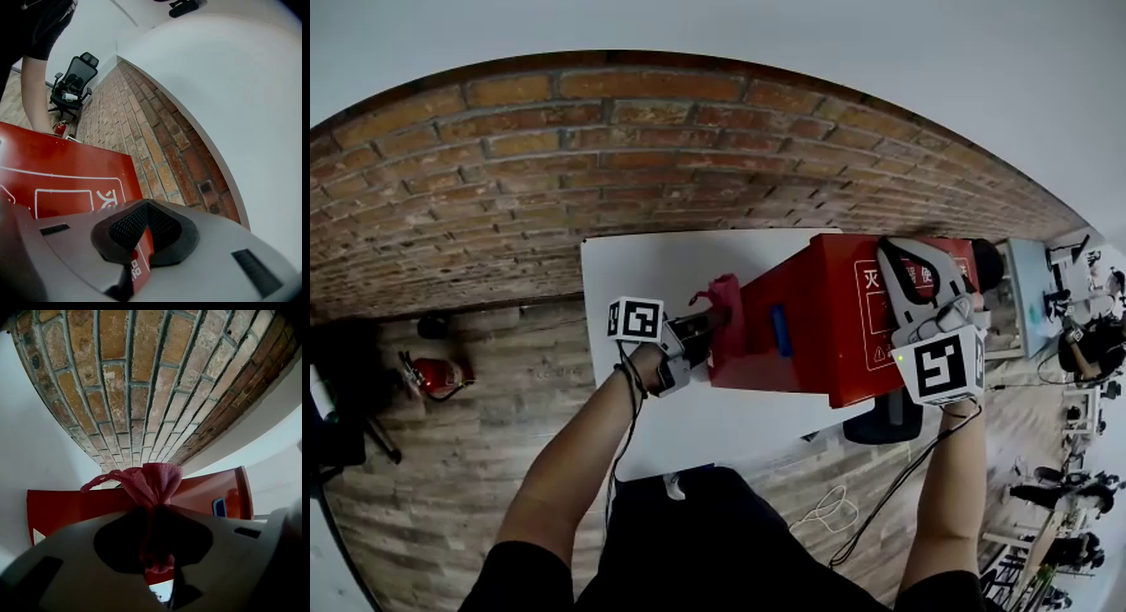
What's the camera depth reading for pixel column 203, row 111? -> 0.185 metres
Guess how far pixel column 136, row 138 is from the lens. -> 0.470 metres
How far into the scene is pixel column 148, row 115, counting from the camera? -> 0.470 metres
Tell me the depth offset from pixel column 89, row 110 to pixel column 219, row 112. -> -0.976 metres
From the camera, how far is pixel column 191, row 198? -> 0.270 metres
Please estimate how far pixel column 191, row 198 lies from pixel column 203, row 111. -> 0.270 metres
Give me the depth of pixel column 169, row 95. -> 0.279 metres
